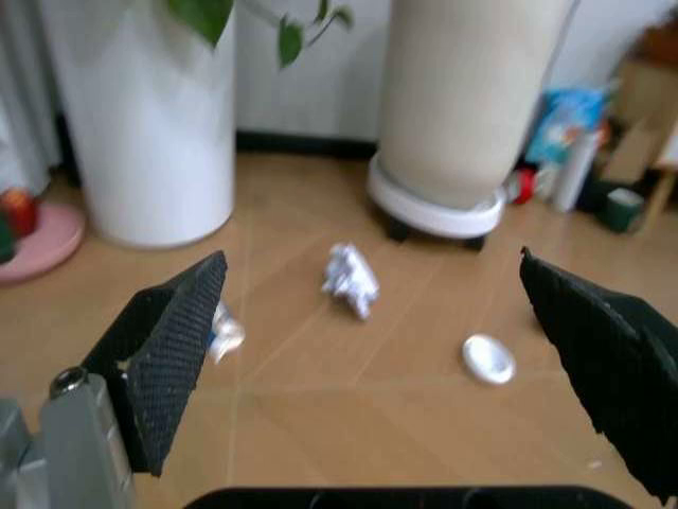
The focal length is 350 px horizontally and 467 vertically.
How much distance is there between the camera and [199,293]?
8.7 cm

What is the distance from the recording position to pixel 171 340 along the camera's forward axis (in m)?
0.073
